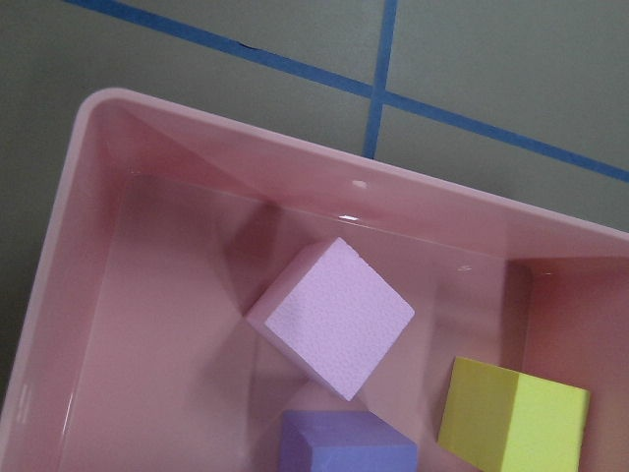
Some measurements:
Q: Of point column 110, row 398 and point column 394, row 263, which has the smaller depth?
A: point column 110, row 398
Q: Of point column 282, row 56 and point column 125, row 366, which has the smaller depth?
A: point column 125, row 366
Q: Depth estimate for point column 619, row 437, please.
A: 10.7 in
